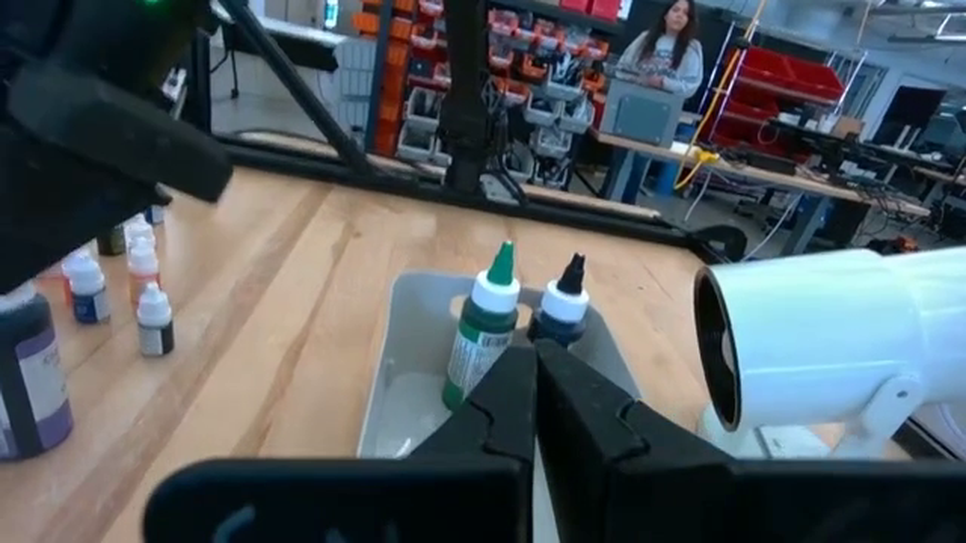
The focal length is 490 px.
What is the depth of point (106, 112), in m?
0.142
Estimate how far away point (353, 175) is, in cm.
66.5
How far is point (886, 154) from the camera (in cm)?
317.7
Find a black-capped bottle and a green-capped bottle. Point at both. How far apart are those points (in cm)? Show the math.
Black-capped bottle: pixel (563, 311), depth: about 29.6 cm
Green-capped bottle: pixel (483, 335), depth: about 28.9 cm
Offset across the image: about 5.0 cm
Depth offset = 29.6 - 28.9 = 0.7 cm
Distance = sqrt(offset across the image^2 + depth offset^2) = sqrt(5.0^2 + 0.7^2) = 5.0 cm
